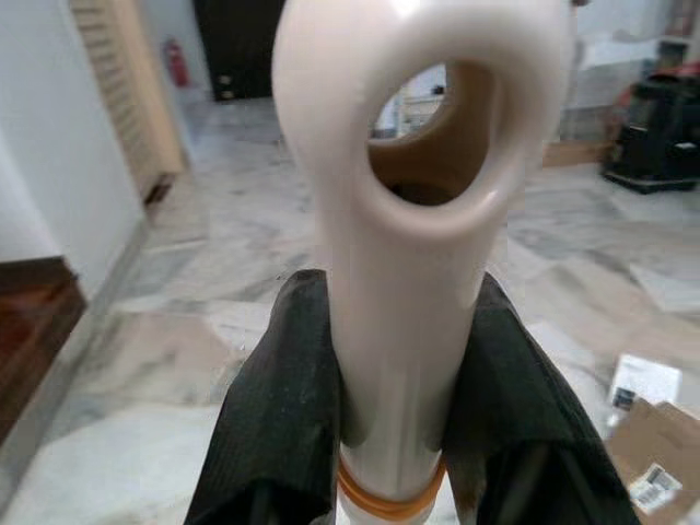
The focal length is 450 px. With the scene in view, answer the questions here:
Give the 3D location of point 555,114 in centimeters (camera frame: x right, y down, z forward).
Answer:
(3.2, -2.4, 7.2)

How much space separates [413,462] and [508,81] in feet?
0.212

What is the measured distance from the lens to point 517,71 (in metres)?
0.064

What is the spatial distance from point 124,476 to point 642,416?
1032 mm

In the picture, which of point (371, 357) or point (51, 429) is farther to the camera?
point (51, 429)

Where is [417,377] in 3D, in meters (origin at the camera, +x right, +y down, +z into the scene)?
(0.009, 0.017, 0.064)

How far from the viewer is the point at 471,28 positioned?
58 millimetres

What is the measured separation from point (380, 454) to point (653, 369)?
1141mm

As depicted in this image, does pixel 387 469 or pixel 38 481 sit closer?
pixel 387 469

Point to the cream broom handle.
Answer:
(410, 219)

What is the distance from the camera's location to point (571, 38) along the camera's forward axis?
0.215 feet

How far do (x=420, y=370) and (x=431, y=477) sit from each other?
0.114 ft

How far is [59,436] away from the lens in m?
0.990

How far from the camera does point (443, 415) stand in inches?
2.85

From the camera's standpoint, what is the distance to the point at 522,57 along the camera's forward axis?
6.2cm

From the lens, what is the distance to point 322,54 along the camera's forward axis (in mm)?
61

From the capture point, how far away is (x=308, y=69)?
0.063 m
